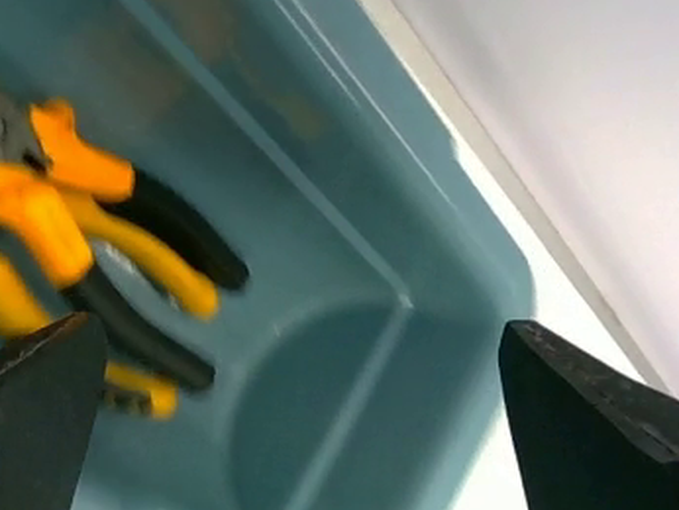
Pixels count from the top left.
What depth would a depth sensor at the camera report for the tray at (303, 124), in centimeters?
21.4 cm
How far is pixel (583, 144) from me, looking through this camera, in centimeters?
36.7 cm
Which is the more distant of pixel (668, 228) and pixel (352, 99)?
pixel (668, 228)
